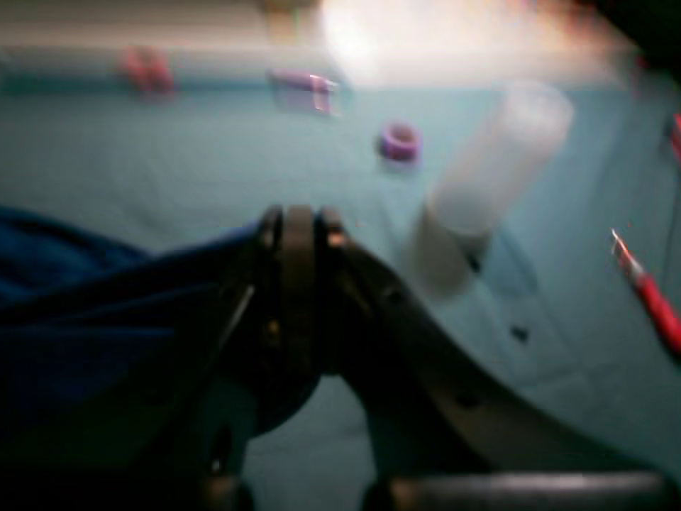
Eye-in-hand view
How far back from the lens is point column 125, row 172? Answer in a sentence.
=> The distance from the camera to point column 125, row 172 is 14.3 inches.
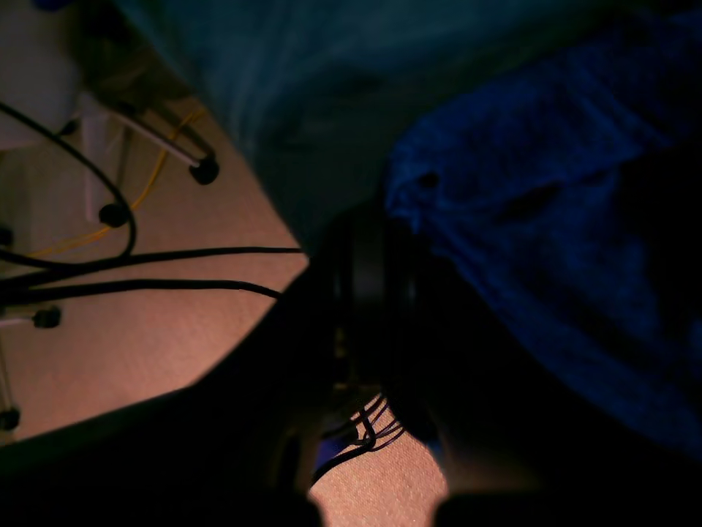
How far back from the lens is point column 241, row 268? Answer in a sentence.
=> The distance from the camera to point column 241, row 268 is 44.9 inches.
